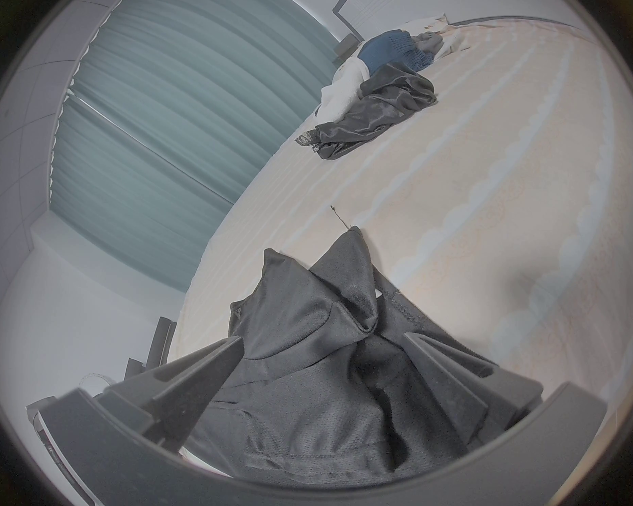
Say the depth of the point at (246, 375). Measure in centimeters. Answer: approx. 16.8 cm
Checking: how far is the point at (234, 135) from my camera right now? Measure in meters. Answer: approx. 1.237 m
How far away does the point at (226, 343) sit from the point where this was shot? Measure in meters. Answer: approx. 0.080 m
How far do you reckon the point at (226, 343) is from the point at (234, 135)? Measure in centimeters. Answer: approx. 168.8 cm
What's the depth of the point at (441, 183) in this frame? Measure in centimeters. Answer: approx. 12.5 cm
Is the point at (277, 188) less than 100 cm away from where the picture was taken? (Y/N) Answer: Y
